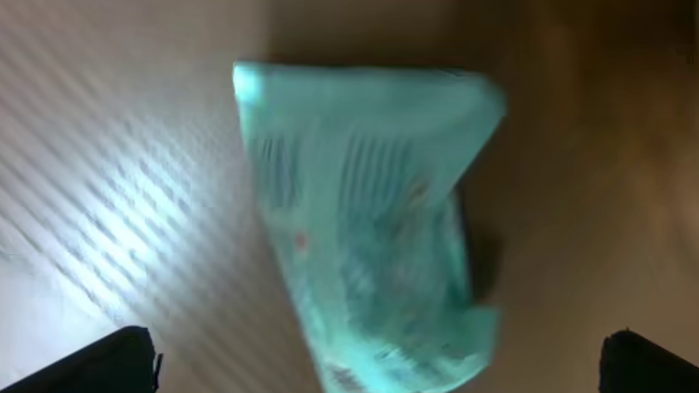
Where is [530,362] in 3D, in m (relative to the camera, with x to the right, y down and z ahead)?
(0.080, 0.073, 0.198)

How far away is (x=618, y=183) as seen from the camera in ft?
0.58

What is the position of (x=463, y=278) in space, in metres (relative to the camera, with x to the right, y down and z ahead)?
(0.042, 0.030, 0.166)

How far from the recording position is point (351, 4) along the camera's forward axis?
0.15 metres

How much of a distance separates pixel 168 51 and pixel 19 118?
51 millimetres

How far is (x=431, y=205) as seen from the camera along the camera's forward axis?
0.14 m

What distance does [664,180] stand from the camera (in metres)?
0.18

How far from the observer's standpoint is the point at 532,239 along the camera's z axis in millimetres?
181

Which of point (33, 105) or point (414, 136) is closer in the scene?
point (414, 136)

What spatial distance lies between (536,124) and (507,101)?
15 millimetres

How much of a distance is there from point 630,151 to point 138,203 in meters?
0.18

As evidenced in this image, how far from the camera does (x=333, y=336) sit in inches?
5.52

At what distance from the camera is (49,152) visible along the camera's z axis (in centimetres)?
15.3

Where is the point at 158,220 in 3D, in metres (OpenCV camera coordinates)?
(-0.066, 0.008, 0.163)

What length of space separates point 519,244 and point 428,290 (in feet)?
0.18

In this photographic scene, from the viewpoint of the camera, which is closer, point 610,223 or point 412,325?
point 412,325

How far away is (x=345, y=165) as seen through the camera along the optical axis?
12.5 cm

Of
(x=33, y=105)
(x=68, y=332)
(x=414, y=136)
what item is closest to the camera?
(x=414, y=136)

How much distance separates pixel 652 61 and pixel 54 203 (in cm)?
21.8

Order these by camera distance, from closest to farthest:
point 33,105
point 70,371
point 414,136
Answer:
1. point 70,371
2. point 414,136
3. point 33,105

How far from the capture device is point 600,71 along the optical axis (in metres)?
0.16

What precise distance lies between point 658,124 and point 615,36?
4.0cm

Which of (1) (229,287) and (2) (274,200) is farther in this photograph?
(1) (229,287)
